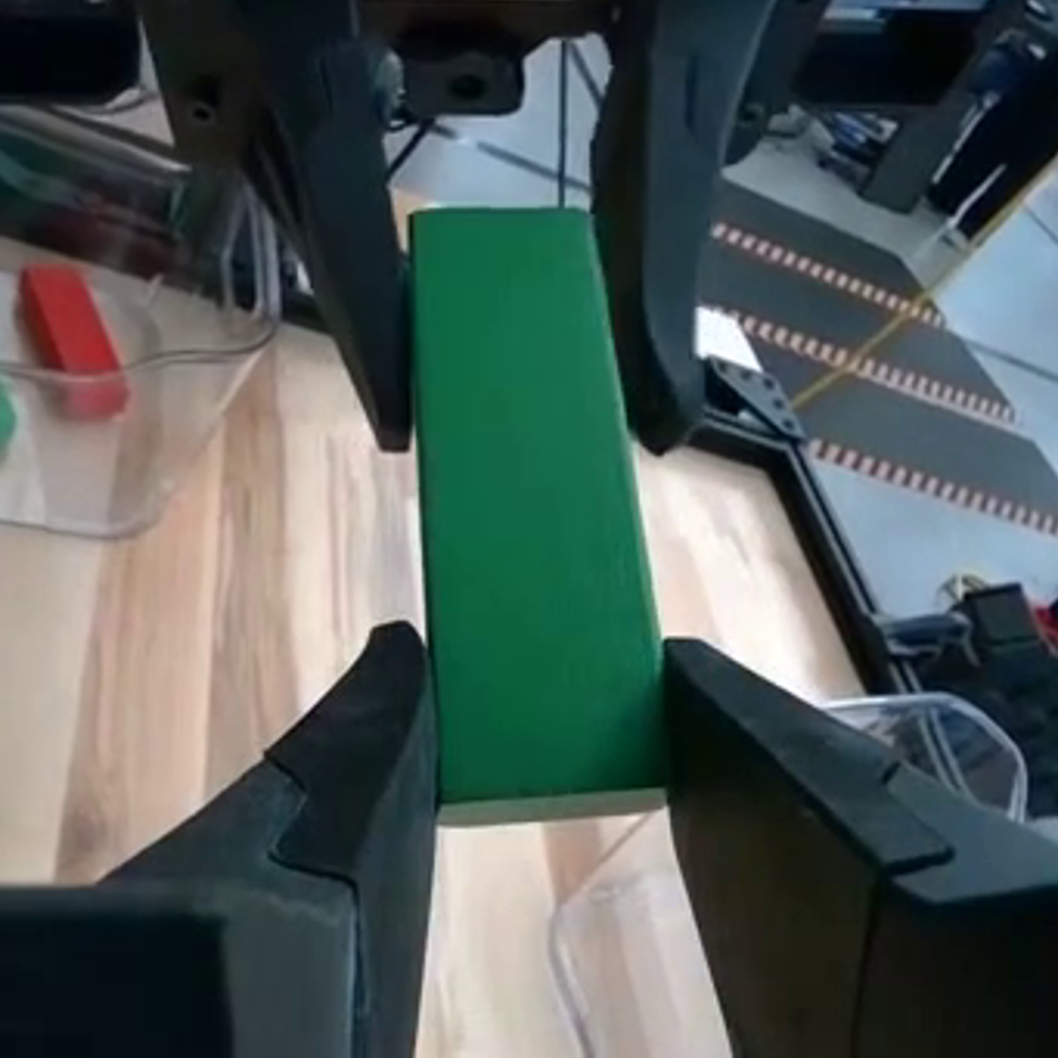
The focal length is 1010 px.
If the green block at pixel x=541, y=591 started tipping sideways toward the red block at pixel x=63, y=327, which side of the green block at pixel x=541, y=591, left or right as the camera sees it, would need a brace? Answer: Left.
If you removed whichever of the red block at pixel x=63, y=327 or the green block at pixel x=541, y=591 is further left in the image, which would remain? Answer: The green block.
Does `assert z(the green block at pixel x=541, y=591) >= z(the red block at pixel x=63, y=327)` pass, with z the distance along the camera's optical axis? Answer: No.
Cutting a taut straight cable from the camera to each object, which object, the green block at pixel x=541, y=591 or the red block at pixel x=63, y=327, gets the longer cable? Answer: The red block.
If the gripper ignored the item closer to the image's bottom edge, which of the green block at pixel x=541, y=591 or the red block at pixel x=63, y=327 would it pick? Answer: The red block.
